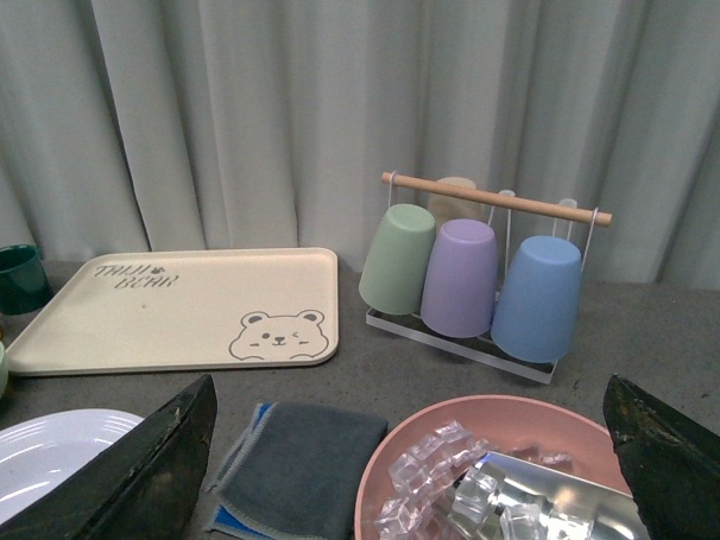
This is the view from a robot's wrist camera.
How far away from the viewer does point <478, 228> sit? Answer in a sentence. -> It's 478 mm away.
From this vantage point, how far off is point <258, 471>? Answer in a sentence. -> The camera is 392 mm from point <258, 471>.
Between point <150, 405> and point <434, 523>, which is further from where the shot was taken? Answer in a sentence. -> That's point <150, 405>.
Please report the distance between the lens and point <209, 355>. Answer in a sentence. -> It's about 546 mm away.
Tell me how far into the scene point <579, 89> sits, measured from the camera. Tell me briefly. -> About 590 mm from the camera.
